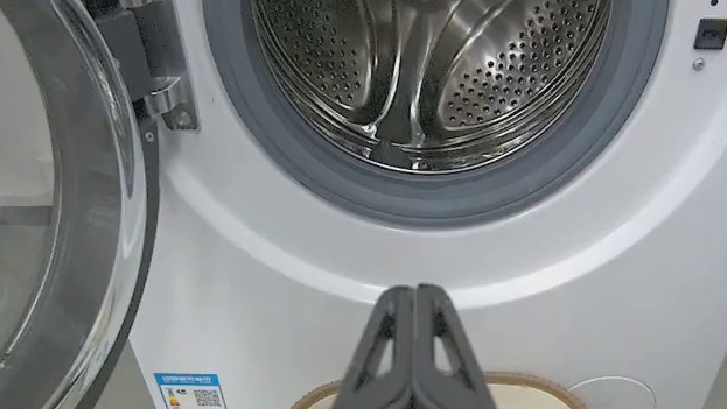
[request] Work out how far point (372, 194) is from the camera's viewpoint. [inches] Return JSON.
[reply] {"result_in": 20.0}
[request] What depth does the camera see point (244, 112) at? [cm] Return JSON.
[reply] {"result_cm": 48.0}
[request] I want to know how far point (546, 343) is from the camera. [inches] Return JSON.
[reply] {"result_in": 21.0}
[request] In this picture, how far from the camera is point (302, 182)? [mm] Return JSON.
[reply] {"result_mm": 507}
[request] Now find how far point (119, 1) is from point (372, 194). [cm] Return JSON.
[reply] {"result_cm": 23.2}
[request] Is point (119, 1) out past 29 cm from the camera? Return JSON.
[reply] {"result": true}
